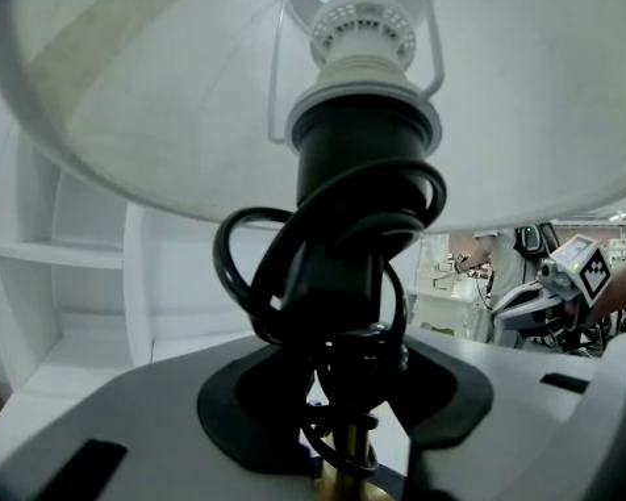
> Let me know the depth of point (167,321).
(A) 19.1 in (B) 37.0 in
A
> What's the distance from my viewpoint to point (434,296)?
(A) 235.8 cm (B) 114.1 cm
B
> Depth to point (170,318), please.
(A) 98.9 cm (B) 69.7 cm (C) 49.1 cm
C
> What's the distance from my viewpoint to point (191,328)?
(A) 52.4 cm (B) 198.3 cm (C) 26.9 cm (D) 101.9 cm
A
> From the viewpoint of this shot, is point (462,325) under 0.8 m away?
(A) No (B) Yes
A
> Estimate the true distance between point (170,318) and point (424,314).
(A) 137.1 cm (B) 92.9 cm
A
